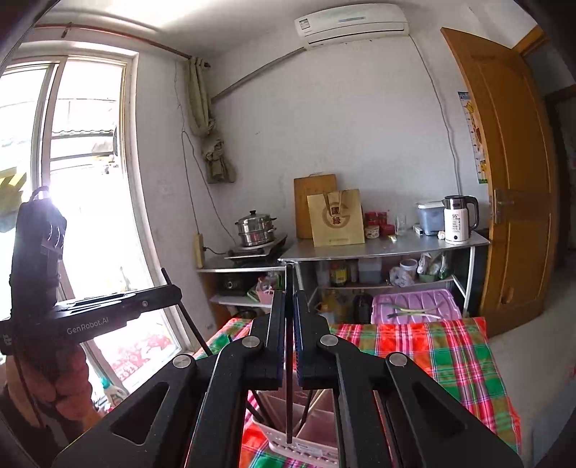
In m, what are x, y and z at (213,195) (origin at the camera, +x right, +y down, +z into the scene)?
(-0.575, -0.368, 1.678)

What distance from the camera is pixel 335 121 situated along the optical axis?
135.5 cm

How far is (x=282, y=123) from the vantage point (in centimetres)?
149.0

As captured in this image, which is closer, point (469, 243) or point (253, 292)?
point (469, 243)

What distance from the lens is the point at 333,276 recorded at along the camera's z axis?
1493 mm

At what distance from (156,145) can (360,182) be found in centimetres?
139.7

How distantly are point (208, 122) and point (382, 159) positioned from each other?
4.227 ft

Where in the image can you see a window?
[90,216]

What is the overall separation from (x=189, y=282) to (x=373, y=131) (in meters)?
1.64

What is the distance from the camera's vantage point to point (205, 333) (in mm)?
1517

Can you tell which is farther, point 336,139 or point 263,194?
point 263,194

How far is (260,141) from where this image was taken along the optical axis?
158.4cm

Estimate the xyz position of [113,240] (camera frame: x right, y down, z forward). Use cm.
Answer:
(-182.1, -1.7, 182.6)

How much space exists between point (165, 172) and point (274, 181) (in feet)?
2.65

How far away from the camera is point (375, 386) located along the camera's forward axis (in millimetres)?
61

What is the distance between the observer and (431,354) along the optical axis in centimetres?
37.4

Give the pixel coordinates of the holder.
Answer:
[306,443]

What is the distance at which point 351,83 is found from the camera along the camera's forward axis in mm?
1223

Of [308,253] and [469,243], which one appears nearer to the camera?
[469,243]
